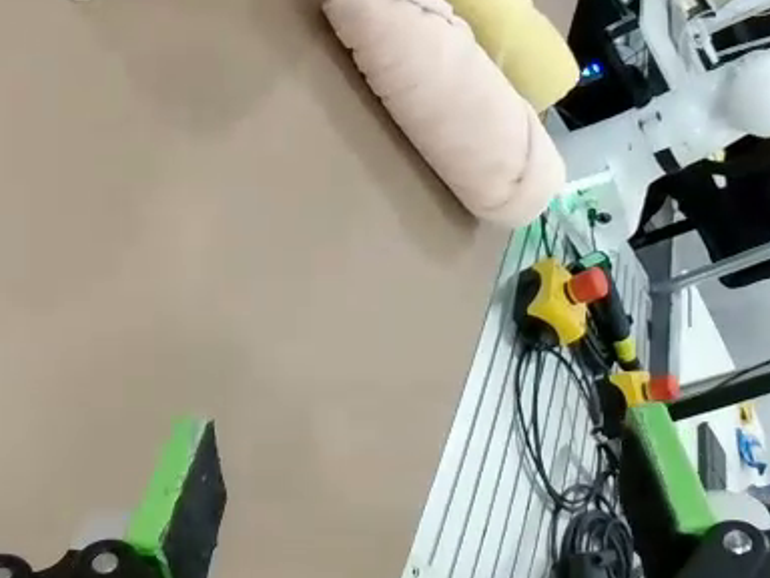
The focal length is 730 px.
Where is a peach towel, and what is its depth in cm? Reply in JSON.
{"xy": [480, 135], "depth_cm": 46.8}
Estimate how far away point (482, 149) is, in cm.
47.0
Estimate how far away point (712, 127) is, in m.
0.931
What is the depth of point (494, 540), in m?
0.650
